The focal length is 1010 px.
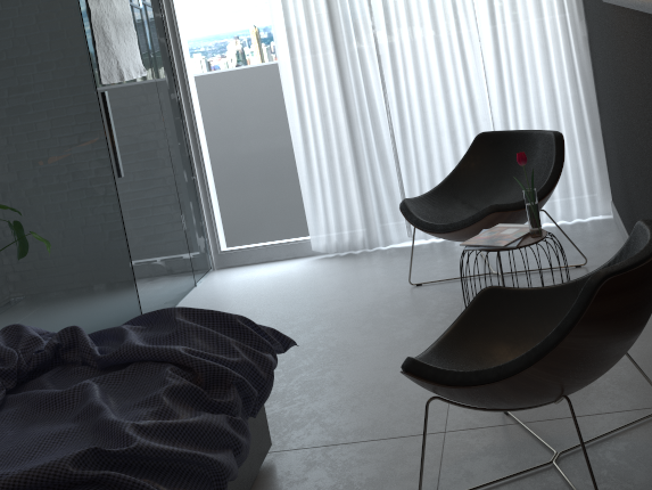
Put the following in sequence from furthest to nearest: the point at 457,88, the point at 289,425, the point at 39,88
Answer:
the point at 457,88
the point at 39,88
the point at 289,425

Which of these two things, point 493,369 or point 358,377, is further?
point 358,377

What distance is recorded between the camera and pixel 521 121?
5.88 metres

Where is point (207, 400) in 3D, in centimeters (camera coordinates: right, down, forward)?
(-32, 42, 288)

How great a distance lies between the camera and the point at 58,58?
199 inches

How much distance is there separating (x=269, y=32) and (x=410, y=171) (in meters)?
1.22

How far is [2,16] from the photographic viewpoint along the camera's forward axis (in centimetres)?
506

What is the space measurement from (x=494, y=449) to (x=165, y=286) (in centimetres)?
277

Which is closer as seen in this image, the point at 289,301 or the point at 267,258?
the point at 289,301

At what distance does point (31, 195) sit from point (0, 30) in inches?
33.3

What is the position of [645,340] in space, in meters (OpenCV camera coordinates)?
(1.27, 0.38, 3.99)

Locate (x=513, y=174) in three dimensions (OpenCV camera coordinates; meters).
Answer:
(1.00, -0.37, 5.31)

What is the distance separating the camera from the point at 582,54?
5679 millimetres

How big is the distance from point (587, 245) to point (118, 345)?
302cm

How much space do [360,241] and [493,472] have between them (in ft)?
10.2

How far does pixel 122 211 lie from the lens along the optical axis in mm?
5221

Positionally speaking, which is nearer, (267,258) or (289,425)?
(289,425)

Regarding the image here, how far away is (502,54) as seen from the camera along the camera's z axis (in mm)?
5795

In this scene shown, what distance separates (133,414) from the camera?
2751 millimetres

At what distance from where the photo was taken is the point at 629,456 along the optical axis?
3.13m

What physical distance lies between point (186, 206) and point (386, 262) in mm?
1262

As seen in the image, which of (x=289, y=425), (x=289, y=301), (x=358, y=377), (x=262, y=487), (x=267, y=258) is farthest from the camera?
(x=267, y=258)

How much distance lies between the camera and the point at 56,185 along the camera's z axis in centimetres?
524
